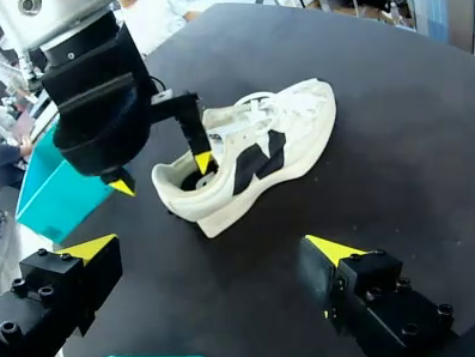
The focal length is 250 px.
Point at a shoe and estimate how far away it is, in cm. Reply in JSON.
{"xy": [268, 138], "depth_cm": 30.9}
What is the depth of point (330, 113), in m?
0.324
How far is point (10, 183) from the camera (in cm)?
142.7
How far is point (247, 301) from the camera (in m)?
0.263
